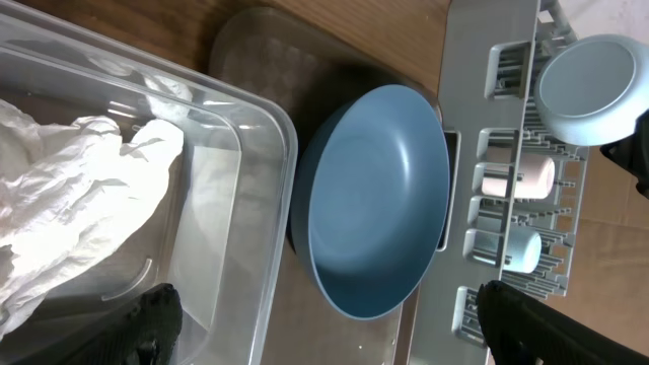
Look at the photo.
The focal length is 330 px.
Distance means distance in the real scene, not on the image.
How far is point [30, 170] away from point [363, 23]? It's about 27.4 cm.
How far does the camera sit from point [123, 75]? 11.5 cm from the camera.
For this image, determine the depth of point [528, 93]. It's about 36.9 cm away.
Quick one: point [363, 23] nearer the lens than point [74, 200]? No.
distance camera point [153, 211] 19.6 cm.
What's the depth of point [235, 227] in this frame? Maybe 15.9 cm.
For this image, determine the depth of point [30, 170]. Point [30, 170] sits about 12.9 cm away.
